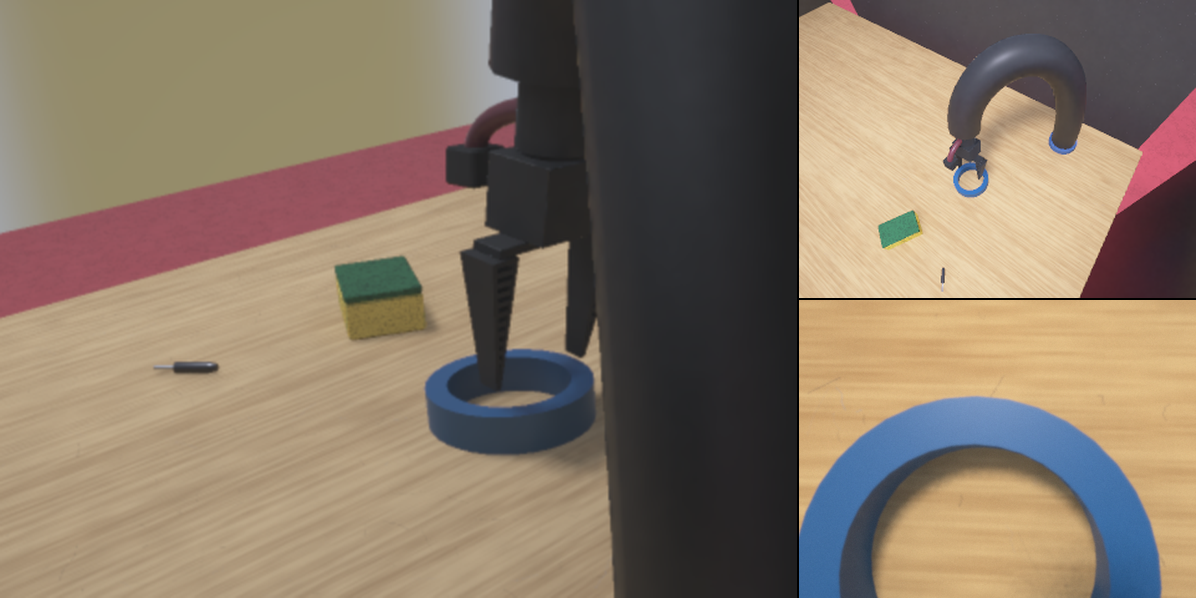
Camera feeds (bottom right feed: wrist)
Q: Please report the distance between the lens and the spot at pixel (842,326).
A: Estimated at 5.7 in.
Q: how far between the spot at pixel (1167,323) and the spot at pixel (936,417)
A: Roughly 3.3 in.
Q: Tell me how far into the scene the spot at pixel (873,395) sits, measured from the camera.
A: Its depth is about 5.6 in.
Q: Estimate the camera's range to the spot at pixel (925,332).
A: That's 5.6 in.
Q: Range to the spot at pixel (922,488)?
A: 5.5 in from the camera.
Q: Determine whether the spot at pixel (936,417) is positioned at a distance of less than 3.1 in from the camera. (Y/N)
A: N
